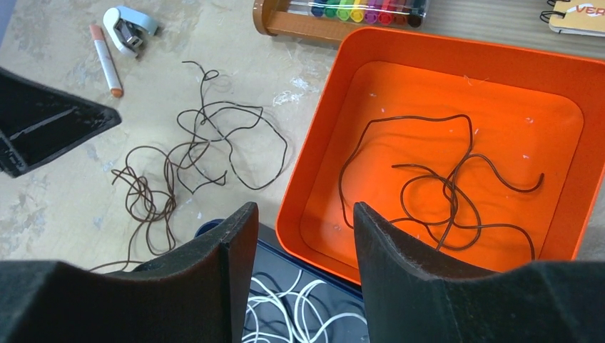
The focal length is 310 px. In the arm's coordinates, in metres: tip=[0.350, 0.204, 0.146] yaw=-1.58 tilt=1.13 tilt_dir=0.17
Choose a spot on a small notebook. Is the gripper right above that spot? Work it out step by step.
Small notebook: pixel (576, 16)
Where the gripper would land: (358, 223)
Offset right in the picture: about 0.165 m
Offset up in the picture: about 0.139 m
Picture right, in the arm's axes = (cos(yaw), sin(yaw)) = (cos(-1.58), sin(-1.58)) = (-0.009, -1.000)
Picture up, in the arm's axes = (-sin(yaw), cos(yaw)) = (1.000, -0.009)
Move = offset right * picture right + offset up * picture up = 0.165 * (-0.009, -1.000) + 0.139 * (1.000, -0.009) = (0.138, -0.166) m
Goal = tip + move = (0.350, 0.204) + (0.138, -0.166) = (0.488, 0.038) m
Distance to move = sqrt(0.138^2 + (-0.166)^2) = 0.216 m
Lined up (within 0.02 m)? 0.216 >= 0.02, so no
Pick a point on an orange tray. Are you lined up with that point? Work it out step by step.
Orange tray: pixel (526, 92)
Where the gripper would land: (358, 223)
Offset right in the picture: about 0.138 m
Offset up in the picture: about 0.099 m
Picture right, in the arm's axes = (cos(yaw), sin(yaw)) = (cos(-1.58), sin(-1.58)) = (-0.009, -1.000)
Picture up, in the arm's axes = (-sin(yaw), cos(yaw)) = (1.000, -0.009)
Move = offset right * picture right + offset up * picture up = 0.138 * (-0.009, -1.000) + 0.099 * (1.000, -0.009) = (0.098, -0.139) m
Goal = tip + move = (0.350, 0.204) + (0.098, -0.139) = (0.448, 0.065) m
Distance to move = sqrt(0.098^2 + (-0.139)^2) = 0.170 m
Lined up (within 0.02 m)? 0.170 >= 0.02, so no
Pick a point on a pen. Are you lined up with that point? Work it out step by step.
Pen: pixel (112, 78)
Where the gripper would land: (358, 223)
Offset right in the picture: about -0.309 m
Offset up in the picture: about 0.186 m
Picture right, in the arm's axes = (cos(yaw), sin(yaw)) = (cos(-1.58), sin(-1.58)) = (-0.009, -1.000)
Picture up, in the arm's axes = (-sin(yaw), cos(yaw)) = (1.000, -0.009)
Move = offset right * picture right + offset up * picture up = -0.309 * (-0.009, -1.000) + 0.186 * (1.000, -0.009) = (0.189, 0.307) m
Goal = tip + move = (0.350, 0.204) + (0.189, 0.307) = (0.539, 0.511) m
Distance to move = sqrt(0.189^2 + 0.307^2) = 0.361 m
Lined up (within 0.02 m)? 0.361 >= 0.02, so no
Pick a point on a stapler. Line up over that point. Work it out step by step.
Stapler: pixel (127, 21)
Where the gripper would land: (358, 223)
Offset right in the picture: about -0.277 m
Offset up in the picture: about 0.251 m
Picture right, in the arm's axes = (cos(yaw), sin(yaw)) = (cos(-1.58), sin(-1.58)) = (-0.009, -1.000)
Picture up, in the arm's axes = (-sin(yaw), cos(yaw)) = (1.000, -0.009)
Move = offset right * picture right + offset up * picture up = -0.277 * (-0.009, -1.000) + 0.251 * (1.000, -0.009) = (0.253, 0.275) m
Goal = tip + move = (0.350, 0.204) + (0.253, 0.275) = (0.603, 0.479) m
Distance to move = sqrt(0.253^2 + 0.275^2) = 0.374 m
Lined up to begin with (within 0.02 m)? 0.374 >= 0.02, so no
